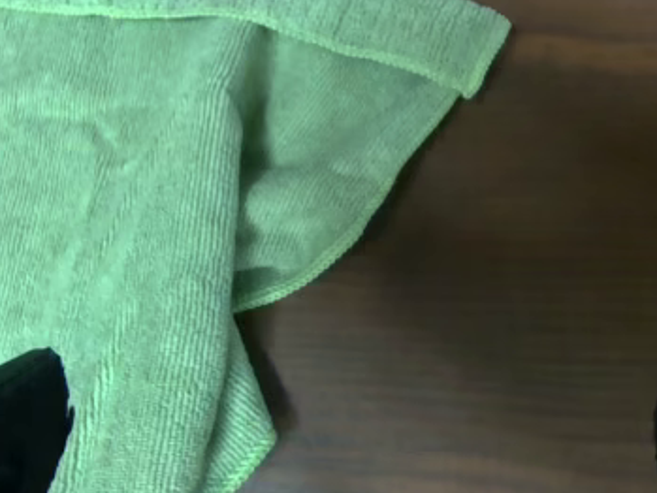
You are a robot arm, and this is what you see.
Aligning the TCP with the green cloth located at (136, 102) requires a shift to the left.
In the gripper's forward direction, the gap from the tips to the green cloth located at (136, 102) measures 17 centimeters.
